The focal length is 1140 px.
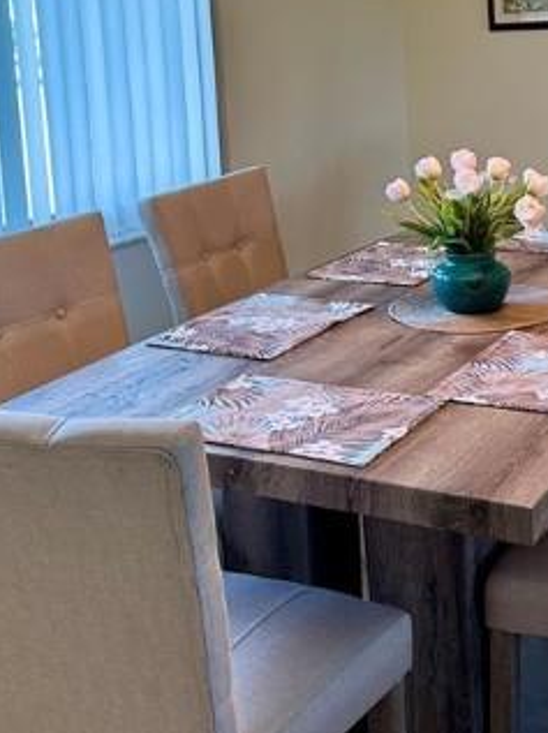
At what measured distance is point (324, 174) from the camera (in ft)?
13.7

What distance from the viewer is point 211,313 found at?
260cm

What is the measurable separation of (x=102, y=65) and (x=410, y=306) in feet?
4.02

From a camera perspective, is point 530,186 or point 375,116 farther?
point 375,116

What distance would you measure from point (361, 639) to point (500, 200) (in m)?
0.97

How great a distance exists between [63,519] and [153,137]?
2.18 m

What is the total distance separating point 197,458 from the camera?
52.4 inches

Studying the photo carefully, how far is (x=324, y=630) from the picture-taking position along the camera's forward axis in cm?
182

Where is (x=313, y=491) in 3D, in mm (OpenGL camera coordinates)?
(60, -177, -1719)

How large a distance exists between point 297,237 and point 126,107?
1.02m

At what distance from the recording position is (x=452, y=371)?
210 centimetres

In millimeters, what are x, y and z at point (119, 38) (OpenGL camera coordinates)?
(-441, 931, -3207)

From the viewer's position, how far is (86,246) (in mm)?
2590

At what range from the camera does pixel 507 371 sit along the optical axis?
6.79 ft

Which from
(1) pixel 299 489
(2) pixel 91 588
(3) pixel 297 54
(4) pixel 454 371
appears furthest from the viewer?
(3) pixel 297 54

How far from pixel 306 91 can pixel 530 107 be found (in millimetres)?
940

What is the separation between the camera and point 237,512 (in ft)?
7.38

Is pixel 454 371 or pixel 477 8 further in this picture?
pixel 477 8

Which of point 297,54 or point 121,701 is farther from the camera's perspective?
point 297,54

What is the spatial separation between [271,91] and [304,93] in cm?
19

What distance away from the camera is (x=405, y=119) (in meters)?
4.59

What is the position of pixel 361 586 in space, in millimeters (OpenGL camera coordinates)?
(168, -400, -2201)

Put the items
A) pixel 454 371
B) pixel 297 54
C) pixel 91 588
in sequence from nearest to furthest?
1. pixel 91 588
2. pixel 454 371
3. pixel 297 54
